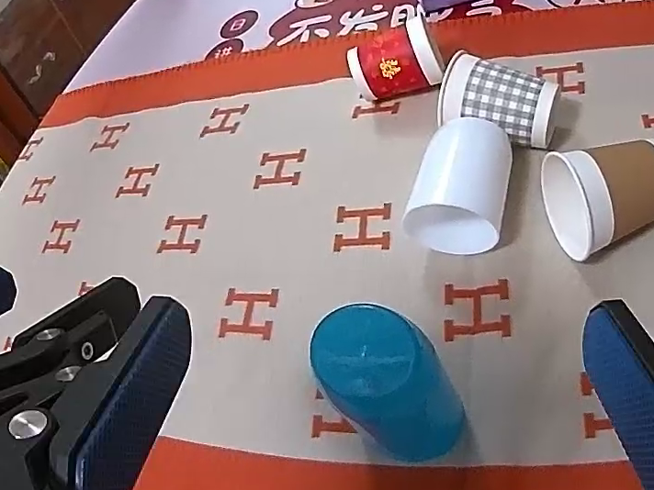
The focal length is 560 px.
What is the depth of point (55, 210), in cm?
57.9
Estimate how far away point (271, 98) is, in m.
0.605
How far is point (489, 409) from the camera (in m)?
0.324
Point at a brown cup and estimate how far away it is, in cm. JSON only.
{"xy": [613, 195], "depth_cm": 33.8}
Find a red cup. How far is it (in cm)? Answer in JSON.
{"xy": [395, 70], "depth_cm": 50.9}
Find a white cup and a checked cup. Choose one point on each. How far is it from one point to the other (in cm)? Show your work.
White cup: at (459, 198), depth ≈ 37.3 cm
Checked cup: at (498, 97), depth ≈ 43.0 cm
Gap across the image ≈ 8.4 cm
Depth gap = 43.0 - 37.3 = 5.7 cm
Straight-line distance = √(gap across the image² + depth gap²) = √(8.4² + 5.7²) = 10.2 cm
